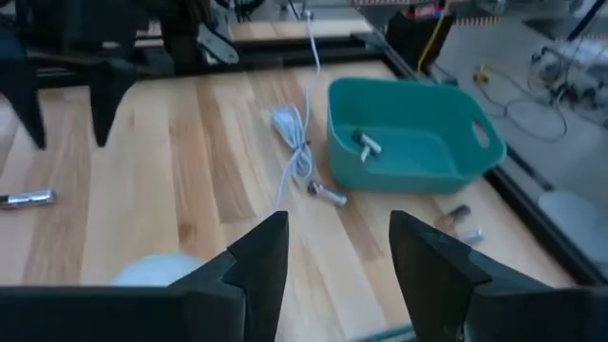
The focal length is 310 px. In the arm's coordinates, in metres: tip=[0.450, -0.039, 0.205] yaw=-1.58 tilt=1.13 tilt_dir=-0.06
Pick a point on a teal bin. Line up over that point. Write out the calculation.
Teal bin: at (421, 118)
Going straight down, the gripper lands: below the image
Error right in the image ≈ 0.173 m
Error up in the image ≈ 0.310 m
Image right, in the arm's axes = (cos(yaw), sin(yaw)) = (cos(-1.58), sin(-1.58)) = (-0.009, -1.000)
Image up, in the arm's axes = (-sin(yaw), cos(yaw)) = (1.000, -0.009)
Move = error right × image right + error up × image up = 0.173 × (-0.009, -1.000) + 0.310 × (1.000, -0.009) = (0.308, -0.176) m
New position = tip + move = (0.450, -0.039) + (0.308, -0.176) = (0.758, -0.215) m
Length of the move = √(0.308² + (-0.176)²) = 0.355 m
Lined up before the move (within 0.02 m)? 0.355 ≥ 0.02, so no
